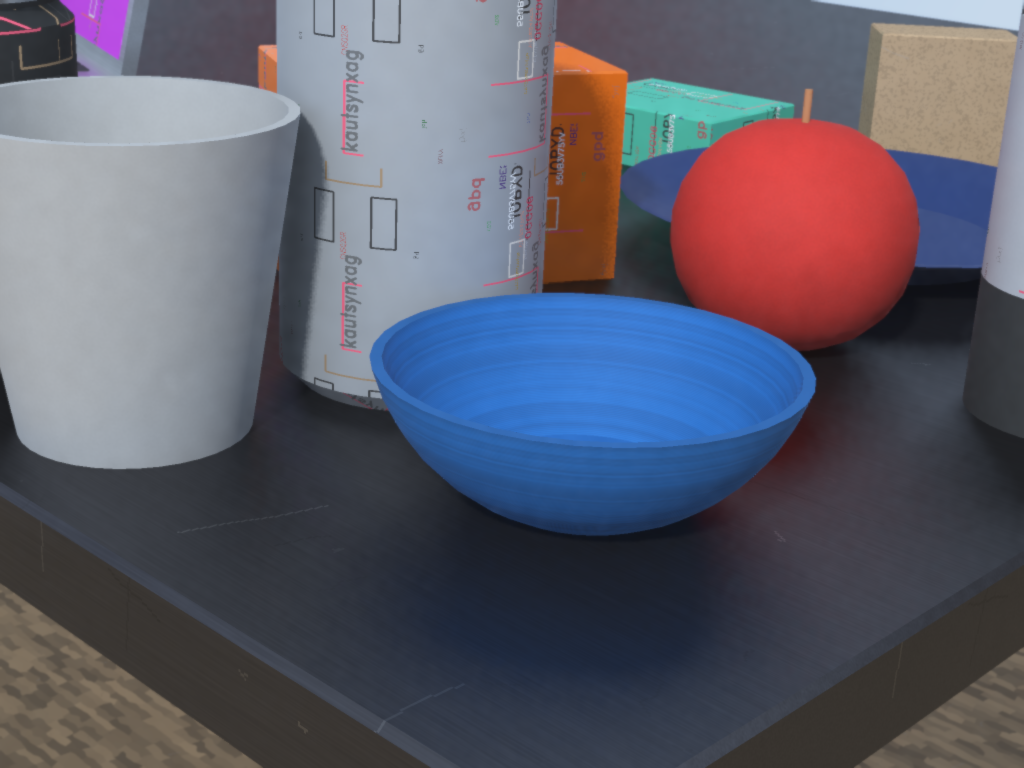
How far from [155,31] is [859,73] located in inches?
18.53

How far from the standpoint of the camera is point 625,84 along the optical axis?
55.6 cm

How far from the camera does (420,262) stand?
1.415ft

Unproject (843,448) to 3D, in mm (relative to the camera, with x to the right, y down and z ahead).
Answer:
(92, 18, 442)

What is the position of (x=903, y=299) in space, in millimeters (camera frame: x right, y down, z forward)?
(142, -31, 575)

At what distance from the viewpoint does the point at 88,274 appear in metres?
0.381

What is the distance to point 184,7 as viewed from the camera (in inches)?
46.72

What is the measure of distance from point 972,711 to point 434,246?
1.321m

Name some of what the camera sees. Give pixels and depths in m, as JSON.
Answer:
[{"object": "bowl", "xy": [590, 396], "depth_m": 0.438}]

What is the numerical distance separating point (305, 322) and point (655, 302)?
0.324 feet

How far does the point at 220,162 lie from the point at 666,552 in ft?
0.462

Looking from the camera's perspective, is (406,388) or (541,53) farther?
(541,53)

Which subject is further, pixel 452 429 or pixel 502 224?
pixel 502 224

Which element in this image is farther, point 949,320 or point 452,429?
point 949,320

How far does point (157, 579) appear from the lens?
1.161 ft

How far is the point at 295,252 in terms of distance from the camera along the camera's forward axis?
0.447 m

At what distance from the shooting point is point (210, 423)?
41.4cm

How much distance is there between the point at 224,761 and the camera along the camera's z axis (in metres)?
1.467
